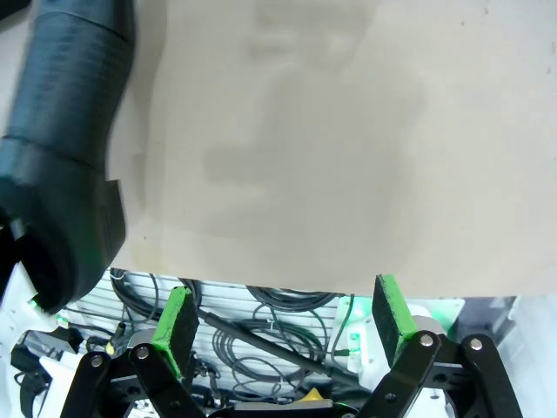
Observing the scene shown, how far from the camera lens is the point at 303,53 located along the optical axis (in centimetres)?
20.9

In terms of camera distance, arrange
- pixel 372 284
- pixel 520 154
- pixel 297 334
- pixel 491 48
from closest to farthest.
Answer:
pixel 491 48 → pixel 520 154 → pixel 372 284 → pixel 297 334

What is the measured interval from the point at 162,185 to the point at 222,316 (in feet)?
1.242

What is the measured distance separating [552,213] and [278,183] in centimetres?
29.6

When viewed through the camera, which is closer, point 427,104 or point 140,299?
point 427,104

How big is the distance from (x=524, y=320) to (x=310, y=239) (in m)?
1.781

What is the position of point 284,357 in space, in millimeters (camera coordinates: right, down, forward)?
(10, 280, 590)

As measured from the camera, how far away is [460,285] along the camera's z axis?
12.18 inches

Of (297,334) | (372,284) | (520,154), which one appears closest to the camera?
(520,154)

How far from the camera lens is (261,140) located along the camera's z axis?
0.248 metres

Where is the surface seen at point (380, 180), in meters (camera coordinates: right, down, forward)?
(0.085, -0.030, 0.255)

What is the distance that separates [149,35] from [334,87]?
0.499 feet

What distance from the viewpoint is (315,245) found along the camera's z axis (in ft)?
0.973

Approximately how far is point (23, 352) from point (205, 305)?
93.38 inches

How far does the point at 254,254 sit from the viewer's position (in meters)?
0.311

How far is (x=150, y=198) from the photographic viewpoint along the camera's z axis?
0.287 m

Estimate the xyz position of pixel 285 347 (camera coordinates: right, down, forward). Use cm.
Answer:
(1.4, 26.3, 60.5)

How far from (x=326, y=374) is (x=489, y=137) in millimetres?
563

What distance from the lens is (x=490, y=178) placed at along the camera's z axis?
24.1cm

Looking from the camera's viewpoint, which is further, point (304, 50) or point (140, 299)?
point (140, 299)

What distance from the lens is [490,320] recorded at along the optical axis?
161.0 cm

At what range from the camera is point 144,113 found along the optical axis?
242mm

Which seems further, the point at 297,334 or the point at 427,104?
the point at 297,334
